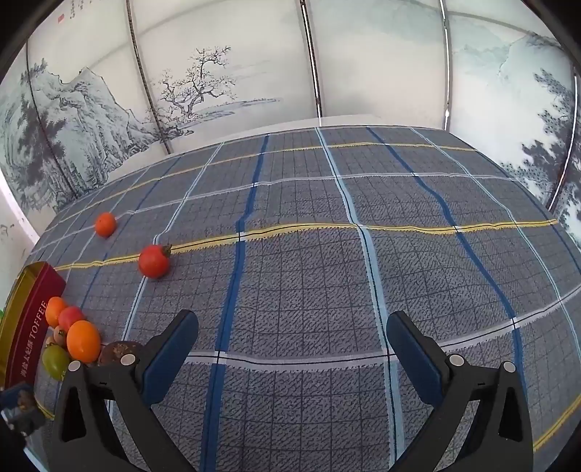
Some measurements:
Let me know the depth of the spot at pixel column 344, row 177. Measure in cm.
26.1
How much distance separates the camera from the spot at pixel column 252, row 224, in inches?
8.6
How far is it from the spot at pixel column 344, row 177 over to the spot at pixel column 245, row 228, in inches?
5.4
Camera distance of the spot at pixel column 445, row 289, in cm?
13.5
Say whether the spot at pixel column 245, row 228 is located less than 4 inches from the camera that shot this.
Nope
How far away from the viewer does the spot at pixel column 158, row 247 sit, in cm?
18.3
